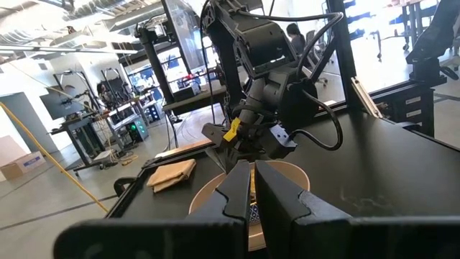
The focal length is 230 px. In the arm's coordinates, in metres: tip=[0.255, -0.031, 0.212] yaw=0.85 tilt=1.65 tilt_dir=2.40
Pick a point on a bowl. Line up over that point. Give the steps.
Bowl: at (291, 171)
Spot straight below the gripper: below the picture
Gap right in the picture ~ 0.051 m
Gap up in the picture ~ 0.296 m
Picture right, in the arm's axes = (cos(yaw), sin(yaw)) = (cos(0.85), sin(0.85)) = (0.660, 0.751)
Picture up, in the arm's axes = (-sin(yaw), cos(yaw)) = (-0.751, 0.660)
Move = gap right * picture right + gap up * picture up = 0.051 * (0.660, 0.751) + 0.296 * (-0.751, 0.660) = (-0.189, 0.234) m
New position = tip + move = (0.255, -0.031) + (-0.189, 0.234) = (0.066, 0.203) m
Length of the move = sqrt((-0.189)**2 + 0.234**2) = 0.301 m
Lined up already (within 0.02 m)? 0.301 >= 0.02, so no
